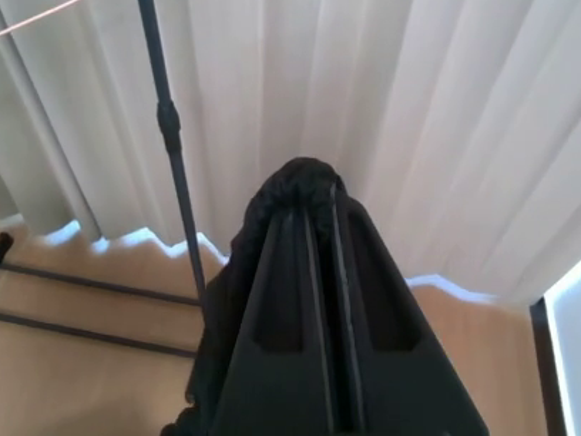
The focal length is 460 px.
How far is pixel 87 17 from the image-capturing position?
914 millimetres

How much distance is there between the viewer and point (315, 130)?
1.065 metres

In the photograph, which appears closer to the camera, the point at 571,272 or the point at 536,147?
the point at 536,147

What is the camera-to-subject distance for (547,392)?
130.6cm

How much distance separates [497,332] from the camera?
1.441m

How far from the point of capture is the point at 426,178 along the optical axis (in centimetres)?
113.8

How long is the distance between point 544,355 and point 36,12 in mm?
1562

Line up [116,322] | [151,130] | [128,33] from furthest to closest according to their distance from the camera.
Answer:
[116,322]
[151,130]
[128,33]

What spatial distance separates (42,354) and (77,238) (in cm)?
40.9

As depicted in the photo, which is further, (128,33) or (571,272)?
(571,272)

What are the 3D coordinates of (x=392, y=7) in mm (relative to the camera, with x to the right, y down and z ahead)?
(179, -366, 818)

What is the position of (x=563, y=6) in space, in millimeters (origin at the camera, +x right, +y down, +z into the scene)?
(447, -346, 768)

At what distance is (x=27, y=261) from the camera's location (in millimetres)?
1504

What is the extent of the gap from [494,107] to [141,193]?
0.955 m

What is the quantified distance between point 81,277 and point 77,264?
65 mm

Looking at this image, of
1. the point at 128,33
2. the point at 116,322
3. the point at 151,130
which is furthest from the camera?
the point at 116,322

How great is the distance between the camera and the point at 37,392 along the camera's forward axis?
124.9 cm

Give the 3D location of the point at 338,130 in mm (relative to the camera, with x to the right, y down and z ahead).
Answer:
(112, -202, 1081)

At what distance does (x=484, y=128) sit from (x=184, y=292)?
0.980 meters

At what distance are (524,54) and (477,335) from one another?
892 mm

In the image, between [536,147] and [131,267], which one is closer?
[536,147]

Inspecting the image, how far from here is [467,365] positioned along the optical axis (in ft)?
4.474

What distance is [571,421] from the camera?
1187mm
